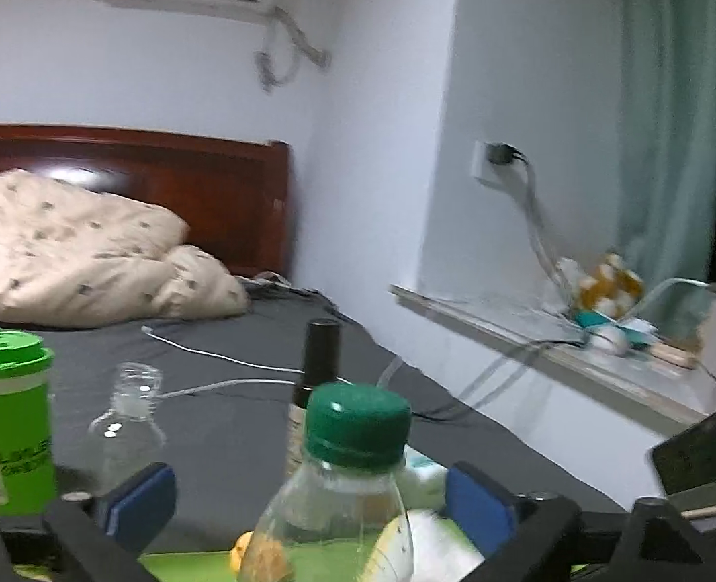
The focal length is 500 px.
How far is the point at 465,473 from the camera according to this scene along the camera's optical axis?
12.8 cm

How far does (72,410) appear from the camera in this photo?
0.574 metres

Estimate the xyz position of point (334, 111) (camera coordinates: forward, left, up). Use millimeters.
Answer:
(1932, 85, 726)

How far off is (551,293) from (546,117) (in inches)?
18.36

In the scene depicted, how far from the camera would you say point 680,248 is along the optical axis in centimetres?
109.1

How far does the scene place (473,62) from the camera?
3.728 feet

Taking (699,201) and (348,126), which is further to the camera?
(348,126)

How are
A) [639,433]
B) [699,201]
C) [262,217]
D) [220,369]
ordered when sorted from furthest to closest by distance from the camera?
1. [262,217]
2. [699,201]
3. [220,369]
4. [639,433]

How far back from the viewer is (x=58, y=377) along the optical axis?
2.210ft

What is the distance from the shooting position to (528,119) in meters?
1.195

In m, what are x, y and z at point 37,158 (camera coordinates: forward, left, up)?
(1.737, 1.322, 0.598)

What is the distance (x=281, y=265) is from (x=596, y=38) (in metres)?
1.516

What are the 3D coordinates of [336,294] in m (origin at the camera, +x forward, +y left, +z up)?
(1.668, 0.070, -0.012)

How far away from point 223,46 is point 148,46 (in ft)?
1.121

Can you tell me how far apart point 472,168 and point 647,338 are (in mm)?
568

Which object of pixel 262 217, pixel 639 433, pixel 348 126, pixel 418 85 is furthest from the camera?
pixel 262 217

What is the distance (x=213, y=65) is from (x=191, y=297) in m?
1.377

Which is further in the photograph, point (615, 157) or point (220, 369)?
point (615, 157)

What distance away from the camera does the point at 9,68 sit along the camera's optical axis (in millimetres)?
1670

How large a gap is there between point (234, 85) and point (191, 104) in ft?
0.708

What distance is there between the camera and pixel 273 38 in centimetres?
210.3

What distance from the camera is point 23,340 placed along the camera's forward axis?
11.73 inches

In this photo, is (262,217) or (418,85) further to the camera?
(262,217)
